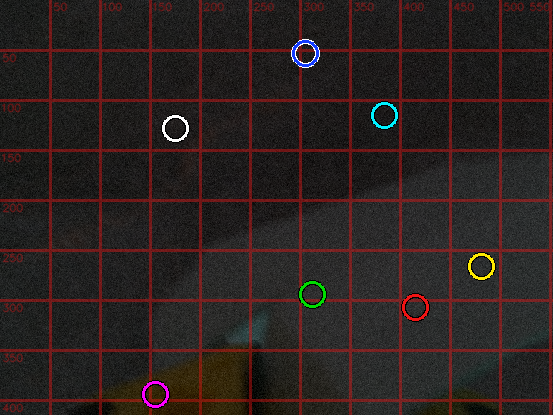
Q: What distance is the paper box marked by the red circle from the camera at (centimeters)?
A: 6.7
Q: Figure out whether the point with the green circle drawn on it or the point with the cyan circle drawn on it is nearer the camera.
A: point with the green circle drawn on it
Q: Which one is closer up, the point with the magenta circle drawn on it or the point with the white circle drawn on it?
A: point with the magenta circle drawn on it
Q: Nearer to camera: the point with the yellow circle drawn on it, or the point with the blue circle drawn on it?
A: point with the yellow circle drawn on it
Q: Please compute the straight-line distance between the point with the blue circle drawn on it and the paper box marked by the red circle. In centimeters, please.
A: 22.3
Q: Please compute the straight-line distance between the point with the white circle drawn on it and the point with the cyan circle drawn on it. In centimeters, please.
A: 13.8
